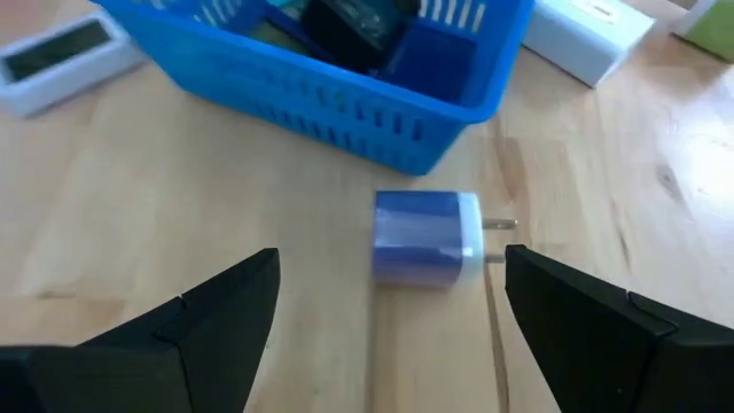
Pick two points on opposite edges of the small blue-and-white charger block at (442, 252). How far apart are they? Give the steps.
Actual span ≈ 3.2 cm
Opposite edges: (442, 287), (444, 191)
Apparent span = √((444 - 442)² + (287 - 191)²) = 96 px
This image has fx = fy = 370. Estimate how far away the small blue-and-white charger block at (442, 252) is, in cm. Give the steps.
Depth = focal length · actual span / apparent span = 370 · 3.2 / 96 = 12.3 cm
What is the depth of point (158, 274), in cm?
14.0
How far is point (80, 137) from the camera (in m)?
0.169
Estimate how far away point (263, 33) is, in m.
0.157
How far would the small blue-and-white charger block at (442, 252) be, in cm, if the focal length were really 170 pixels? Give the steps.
Depth = focal length · actual span / apparent span = 170 · 3.2 / 96 = 5.7 cm
